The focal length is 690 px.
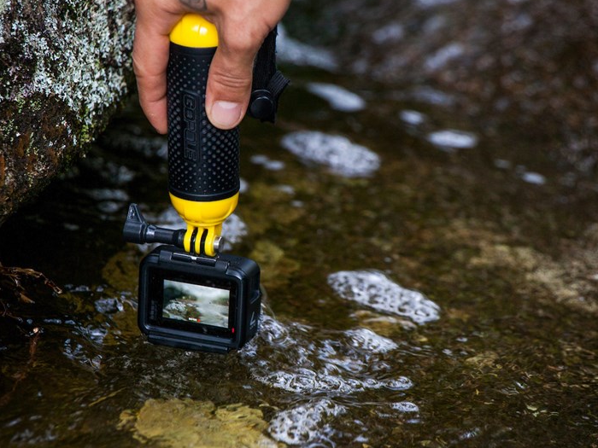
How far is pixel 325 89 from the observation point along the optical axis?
4.00m

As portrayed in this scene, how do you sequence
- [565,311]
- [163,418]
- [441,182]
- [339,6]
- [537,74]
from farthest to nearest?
[339,6], [537,74], [441,182], [565,311], [163,418]

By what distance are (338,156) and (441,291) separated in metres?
1.14

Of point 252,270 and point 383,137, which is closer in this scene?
point 252,270

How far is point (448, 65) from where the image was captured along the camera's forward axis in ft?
14.0

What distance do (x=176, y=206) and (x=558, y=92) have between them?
9.56 ft

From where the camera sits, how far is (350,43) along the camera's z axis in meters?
4.65

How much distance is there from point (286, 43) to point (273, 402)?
133 inches

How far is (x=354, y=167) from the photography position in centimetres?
318

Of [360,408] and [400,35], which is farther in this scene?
[400,35]

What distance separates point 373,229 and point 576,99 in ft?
6.18

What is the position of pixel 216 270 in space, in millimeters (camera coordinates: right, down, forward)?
(-198, 113, 1663)

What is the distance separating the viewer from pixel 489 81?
411cm

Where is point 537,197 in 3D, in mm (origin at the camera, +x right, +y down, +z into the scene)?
(1053, -117, 3054)

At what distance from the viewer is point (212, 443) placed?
1.50 metres

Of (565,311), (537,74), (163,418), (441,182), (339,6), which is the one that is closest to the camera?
(163,418)

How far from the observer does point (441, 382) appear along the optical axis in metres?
1.80

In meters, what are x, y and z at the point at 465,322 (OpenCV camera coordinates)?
(0.51, 0.30, 2.11)

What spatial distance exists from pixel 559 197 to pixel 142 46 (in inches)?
83.8

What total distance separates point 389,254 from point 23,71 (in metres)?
1.38

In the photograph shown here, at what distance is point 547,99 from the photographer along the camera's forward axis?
3.91 meters

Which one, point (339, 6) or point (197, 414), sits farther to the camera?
point (339, 6)

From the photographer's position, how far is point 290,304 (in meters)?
2.11
